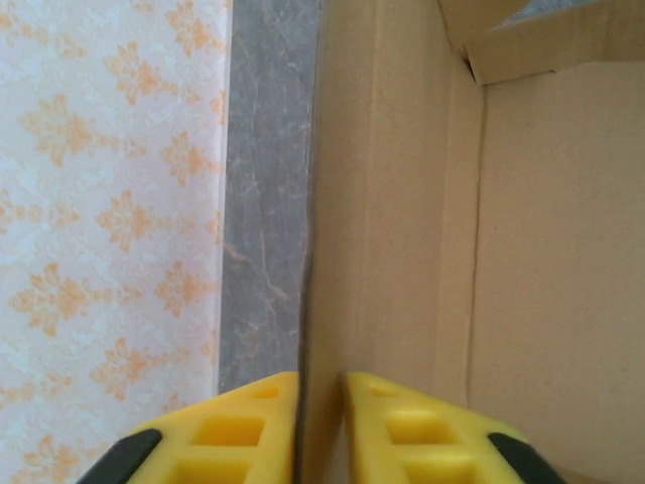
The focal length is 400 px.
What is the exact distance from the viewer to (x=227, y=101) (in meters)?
0.45

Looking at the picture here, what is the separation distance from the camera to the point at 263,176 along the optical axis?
413 mm

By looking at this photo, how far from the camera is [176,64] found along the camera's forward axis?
0.42 m

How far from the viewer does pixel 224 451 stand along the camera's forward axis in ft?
0.19

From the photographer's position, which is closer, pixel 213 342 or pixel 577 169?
pixel 577 169

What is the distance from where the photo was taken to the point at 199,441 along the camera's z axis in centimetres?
6.6

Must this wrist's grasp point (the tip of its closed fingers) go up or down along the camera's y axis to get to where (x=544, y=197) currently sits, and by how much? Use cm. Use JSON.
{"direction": "up", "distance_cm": 6.0}

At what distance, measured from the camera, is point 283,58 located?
0.40 metres

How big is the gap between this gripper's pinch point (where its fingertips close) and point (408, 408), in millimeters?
27

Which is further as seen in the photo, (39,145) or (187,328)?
(187,328)

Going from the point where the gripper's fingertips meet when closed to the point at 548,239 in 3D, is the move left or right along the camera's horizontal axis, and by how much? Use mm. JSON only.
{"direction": "right", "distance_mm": 127}

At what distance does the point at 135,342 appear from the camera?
38.9 centimetres

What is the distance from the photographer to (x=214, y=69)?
460 millimetres

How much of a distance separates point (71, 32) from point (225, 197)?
0.656ft

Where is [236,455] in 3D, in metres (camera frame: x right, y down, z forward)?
(-0.012, 0.032, 0.059)

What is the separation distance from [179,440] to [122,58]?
0.41m

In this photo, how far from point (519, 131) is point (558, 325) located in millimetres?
110

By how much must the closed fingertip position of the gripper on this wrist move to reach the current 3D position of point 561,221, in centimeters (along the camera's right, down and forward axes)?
(13.3, -4.7, 12.2)

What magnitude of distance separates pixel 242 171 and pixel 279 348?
7.50 inches

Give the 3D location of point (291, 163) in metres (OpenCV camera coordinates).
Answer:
(-0.026, -0.078, 0.392)

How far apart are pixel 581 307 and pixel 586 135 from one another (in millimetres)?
92

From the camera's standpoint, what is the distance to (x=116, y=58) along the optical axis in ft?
1.21

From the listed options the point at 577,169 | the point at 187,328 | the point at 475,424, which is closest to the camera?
the point at 475,424

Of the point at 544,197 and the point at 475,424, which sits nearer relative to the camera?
the point at 475,424

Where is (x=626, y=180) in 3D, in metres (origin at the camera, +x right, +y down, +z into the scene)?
(0.158, -0.032, 0.201)

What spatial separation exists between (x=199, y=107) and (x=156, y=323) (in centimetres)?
24.1

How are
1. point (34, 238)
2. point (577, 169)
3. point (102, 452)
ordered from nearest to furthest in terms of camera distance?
point (577, 169) < point (34, 238) < point (102, 452)
